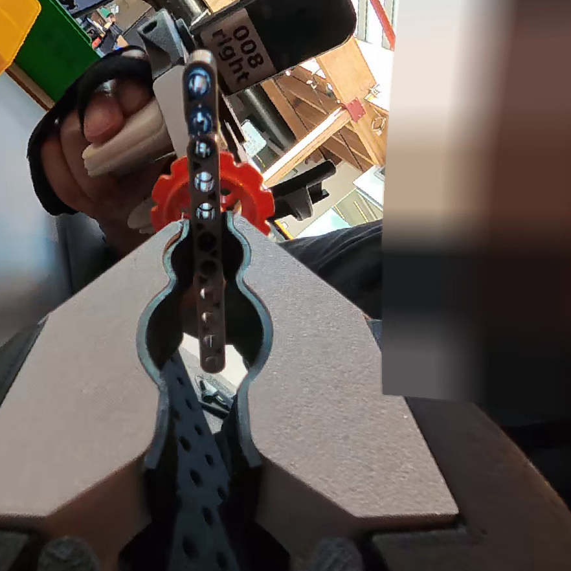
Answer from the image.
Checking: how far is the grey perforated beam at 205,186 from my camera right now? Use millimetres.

It's roughly 124 millimetres from the lens.

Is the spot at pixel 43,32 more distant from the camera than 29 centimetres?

Yes

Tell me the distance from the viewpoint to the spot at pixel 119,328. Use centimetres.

9.1 centimetres.

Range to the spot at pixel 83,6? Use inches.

Close to 84.8 inches.

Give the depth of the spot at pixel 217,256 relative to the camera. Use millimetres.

The camera is 129 millimetres from the spot at pixel 217,256.

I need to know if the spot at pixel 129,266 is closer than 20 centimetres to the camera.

Yes

